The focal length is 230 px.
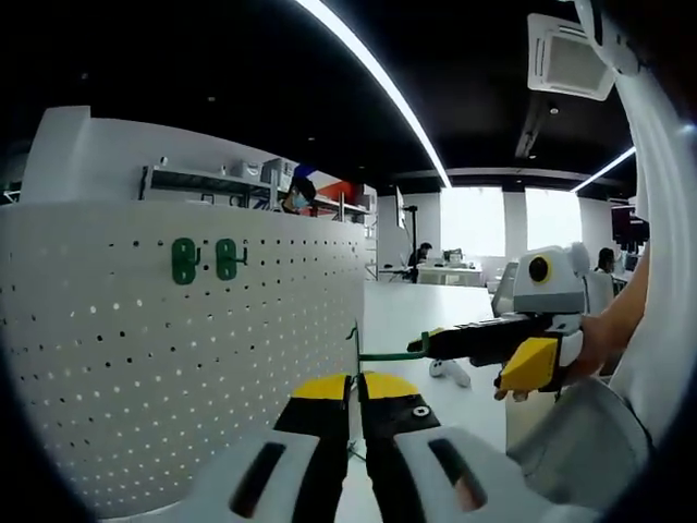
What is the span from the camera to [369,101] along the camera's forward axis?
2336 mm

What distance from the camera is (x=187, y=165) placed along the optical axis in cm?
196.1

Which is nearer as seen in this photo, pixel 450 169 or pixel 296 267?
pixel 296 267

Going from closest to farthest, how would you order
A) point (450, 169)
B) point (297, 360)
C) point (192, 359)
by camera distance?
point (192, 359) → point (297, 360) → point (450, 169)

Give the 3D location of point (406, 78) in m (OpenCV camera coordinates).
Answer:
(0.625, -2.105, 1.906)

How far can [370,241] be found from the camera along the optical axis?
4.777m

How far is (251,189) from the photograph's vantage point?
258.2cm

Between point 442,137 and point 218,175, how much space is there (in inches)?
135.47

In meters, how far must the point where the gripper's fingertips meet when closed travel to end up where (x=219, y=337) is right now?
0.171

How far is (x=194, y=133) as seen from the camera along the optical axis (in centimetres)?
193.3

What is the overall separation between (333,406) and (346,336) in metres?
0.391

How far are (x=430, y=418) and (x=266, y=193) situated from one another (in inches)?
124.14

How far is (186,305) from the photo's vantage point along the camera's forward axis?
0.600ft

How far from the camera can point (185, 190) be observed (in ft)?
6.722

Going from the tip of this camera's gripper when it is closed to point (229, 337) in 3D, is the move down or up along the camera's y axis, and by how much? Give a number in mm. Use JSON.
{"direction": "down", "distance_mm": 30}

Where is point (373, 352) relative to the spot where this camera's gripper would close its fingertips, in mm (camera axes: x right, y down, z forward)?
(71, 221, 564)

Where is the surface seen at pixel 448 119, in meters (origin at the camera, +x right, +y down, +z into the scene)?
(1.428, -2.161, 2.676)

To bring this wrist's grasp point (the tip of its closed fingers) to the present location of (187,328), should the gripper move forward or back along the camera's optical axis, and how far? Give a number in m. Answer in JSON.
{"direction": "forward", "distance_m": 0.058}

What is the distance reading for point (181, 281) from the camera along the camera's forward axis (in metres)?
0.177

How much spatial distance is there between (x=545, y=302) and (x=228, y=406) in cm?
36.4

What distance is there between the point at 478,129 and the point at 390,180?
8.879ft

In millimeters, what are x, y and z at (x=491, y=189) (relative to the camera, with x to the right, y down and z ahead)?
(3445, -1886, 4670)

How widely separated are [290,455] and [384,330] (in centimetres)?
87.0

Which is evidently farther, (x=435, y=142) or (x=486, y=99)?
(x=435, y=142)

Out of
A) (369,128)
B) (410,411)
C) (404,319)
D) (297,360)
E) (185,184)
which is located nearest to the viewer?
(410,411)

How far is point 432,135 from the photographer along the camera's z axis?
127.30 inches

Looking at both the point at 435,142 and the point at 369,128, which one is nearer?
the point at 369,128
